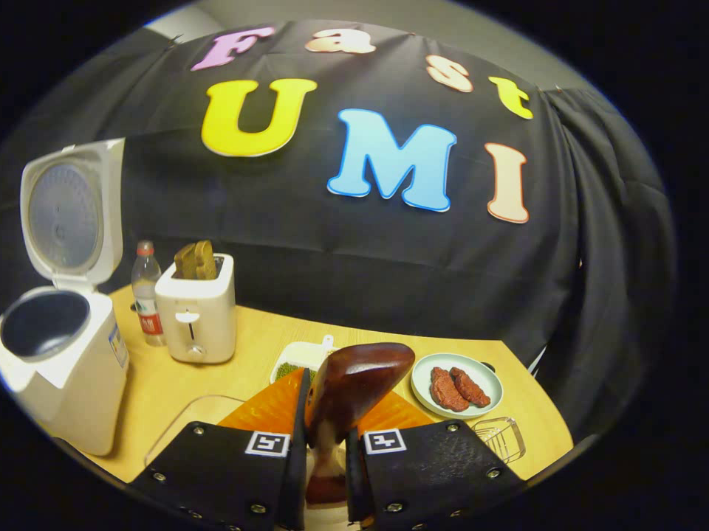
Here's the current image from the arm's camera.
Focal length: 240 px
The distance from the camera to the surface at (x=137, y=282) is 26.6 cm.
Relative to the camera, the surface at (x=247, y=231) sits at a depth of 56.8 cm.
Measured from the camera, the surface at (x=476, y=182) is 60.9 cm away.
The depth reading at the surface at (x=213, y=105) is 43.9 cm.
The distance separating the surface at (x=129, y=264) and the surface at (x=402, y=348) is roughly 86.7 cm.
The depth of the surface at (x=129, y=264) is 51.6 cm.
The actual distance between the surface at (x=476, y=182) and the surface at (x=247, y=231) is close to 67.5 cm.
